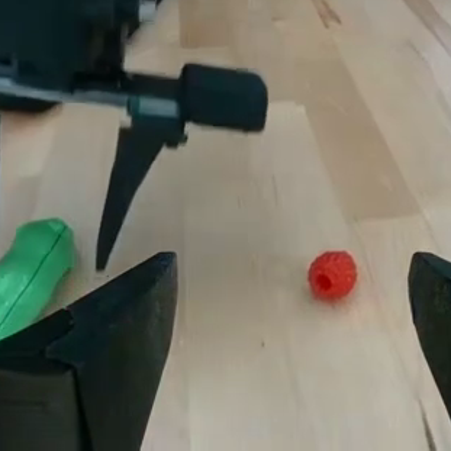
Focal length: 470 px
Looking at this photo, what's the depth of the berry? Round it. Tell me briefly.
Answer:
Its depth is about 0.23 m.
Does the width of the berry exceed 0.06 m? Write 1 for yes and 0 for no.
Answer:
0
